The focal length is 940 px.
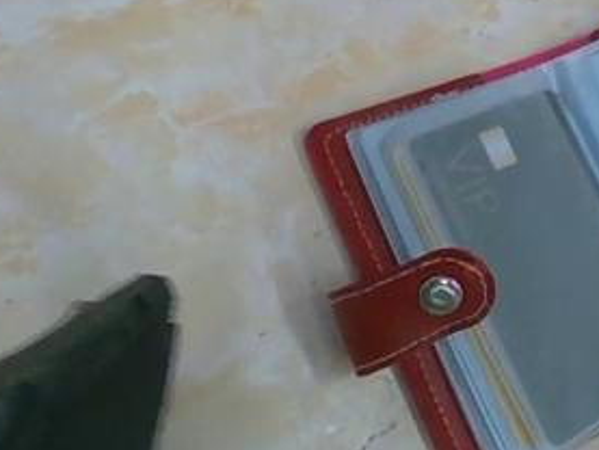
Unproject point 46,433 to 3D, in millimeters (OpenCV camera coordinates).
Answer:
(-26, 22, 104)

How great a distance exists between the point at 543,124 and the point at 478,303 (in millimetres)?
72

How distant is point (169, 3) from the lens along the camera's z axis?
0.786 ft

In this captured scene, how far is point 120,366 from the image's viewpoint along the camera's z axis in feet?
0.416

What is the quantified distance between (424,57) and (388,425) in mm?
102

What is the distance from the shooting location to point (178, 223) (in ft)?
0.743

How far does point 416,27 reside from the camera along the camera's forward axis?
0.262 m

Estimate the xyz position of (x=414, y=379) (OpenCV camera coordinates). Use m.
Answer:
(0.029, 0.038, 0.232)

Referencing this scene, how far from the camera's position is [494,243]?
0.237 meters

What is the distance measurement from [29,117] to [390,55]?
9.6 cm

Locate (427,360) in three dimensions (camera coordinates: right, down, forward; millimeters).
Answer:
(32, 33, 230)

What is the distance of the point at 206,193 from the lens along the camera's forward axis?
230 millimetres

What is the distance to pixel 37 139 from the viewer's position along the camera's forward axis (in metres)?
0.221

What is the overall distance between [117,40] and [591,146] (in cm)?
13.1

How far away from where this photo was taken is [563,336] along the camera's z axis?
0.780 feet

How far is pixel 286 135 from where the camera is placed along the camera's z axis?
0.241 metres

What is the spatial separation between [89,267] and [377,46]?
0.321ft

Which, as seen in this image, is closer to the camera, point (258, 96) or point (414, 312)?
point (414, 312)

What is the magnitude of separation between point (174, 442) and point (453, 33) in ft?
0.446
